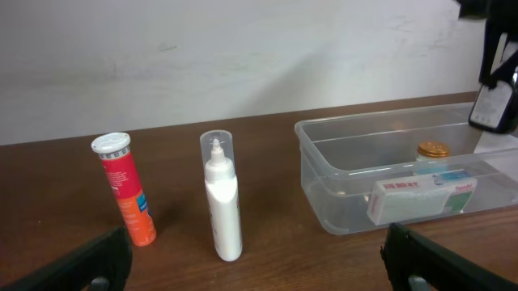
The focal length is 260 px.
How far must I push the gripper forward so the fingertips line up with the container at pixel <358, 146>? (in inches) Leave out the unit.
11.2
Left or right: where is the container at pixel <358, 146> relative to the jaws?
right
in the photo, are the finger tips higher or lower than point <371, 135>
Lower.
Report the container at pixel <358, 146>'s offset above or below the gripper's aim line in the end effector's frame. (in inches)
4.0 down
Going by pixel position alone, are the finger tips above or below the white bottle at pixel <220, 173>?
Below.
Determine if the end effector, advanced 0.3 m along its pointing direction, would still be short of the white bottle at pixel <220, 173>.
No.
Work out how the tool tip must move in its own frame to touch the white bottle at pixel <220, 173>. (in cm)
3.5 to the left, 5.5 down, 13.3 forward
